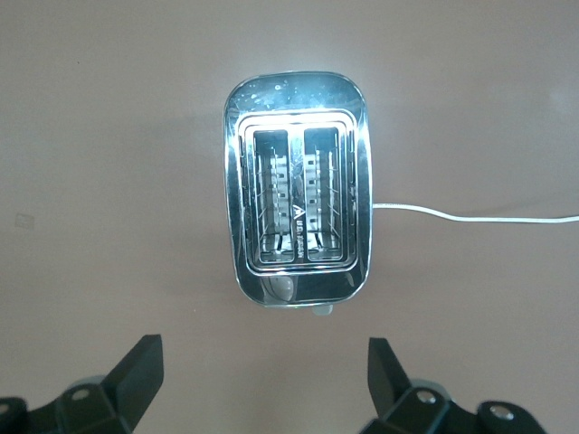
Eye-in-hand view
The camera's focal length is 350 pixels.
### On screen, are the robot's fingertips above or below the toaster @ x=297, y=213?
below

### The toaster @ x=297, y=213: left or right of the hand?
right

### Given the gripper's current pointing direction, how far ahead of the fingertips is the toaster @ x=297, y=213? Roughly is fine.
approximately 21 cm

